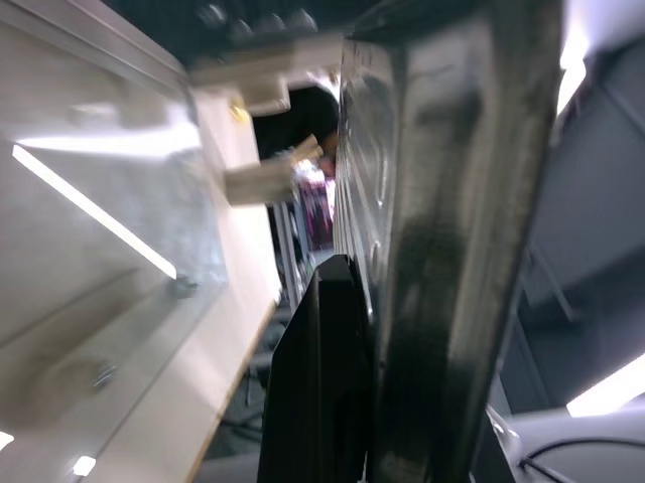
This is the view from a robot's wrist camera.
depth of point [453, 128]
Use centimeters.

4.7cm

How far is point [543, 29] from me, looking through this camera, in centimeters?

4.1cm

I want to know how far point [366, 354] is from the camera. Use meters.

0.062m

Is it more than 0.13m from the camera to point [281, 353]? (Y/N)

N

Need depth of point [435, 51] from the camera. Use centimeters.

5.0cm

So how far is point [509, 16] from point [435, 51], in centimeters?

1.0cm

